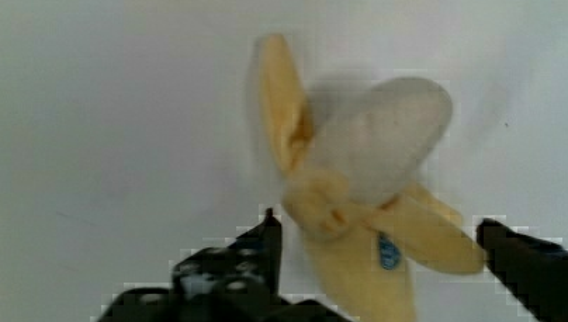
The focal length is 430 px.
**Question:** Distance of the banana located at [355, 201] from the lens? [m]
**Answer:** 0.16

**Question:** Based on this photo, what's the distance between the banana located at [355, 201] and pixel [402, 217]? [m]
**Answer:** 0.02

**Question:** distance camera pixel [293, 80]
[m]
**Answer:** 0.17

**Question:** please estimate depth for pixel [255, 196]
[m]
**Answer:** 0.18

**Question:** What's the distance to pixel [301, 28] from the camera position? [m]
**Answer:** 0.17

